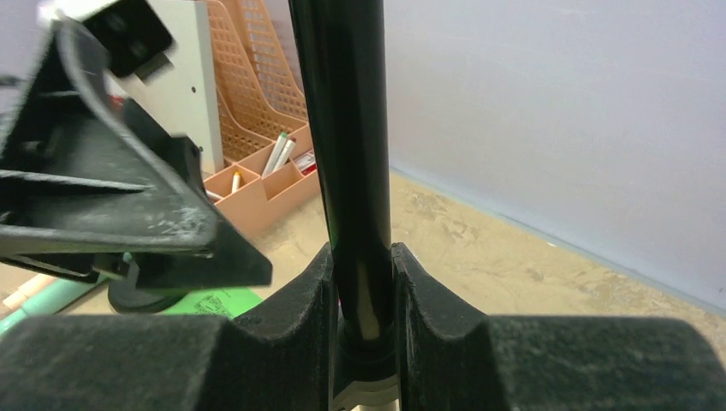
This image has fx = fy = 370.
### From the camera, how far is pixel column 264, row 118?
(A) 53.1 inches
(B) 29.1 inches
(B)

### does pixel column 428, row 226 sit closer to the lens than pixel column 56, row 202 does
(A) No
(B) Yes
(A)

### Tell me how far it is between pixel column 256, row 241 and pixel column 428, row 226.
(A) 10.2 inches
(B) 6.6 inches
(A)

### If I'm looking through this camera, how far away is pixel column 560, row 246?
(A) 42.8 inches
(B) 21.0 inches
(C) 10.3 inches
(B)

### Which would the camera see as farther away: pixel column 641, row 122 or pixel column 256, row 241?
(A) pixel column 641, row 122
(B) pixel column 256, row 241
(B)

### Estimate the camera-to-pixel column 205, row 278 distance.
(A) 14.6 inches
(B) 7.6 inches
(B)

